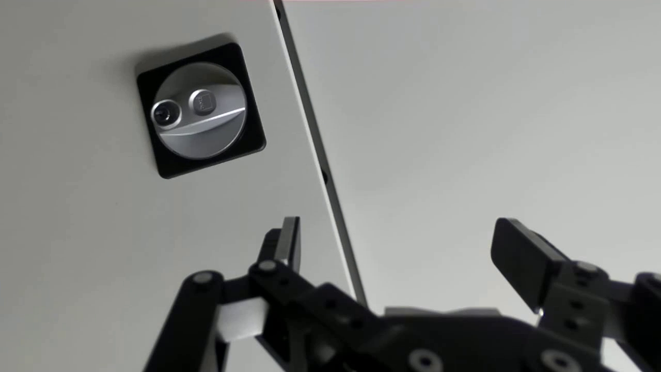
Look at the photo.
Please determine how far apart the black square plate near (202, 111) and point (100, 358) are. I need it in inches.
8.2

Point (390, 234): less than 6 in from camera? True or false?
False

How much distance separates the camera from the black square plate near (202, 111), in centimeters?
26.7

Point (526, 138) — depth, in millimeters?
266

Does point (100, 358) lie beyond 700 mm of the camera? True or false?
False

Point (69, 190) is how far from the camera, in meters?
0.283

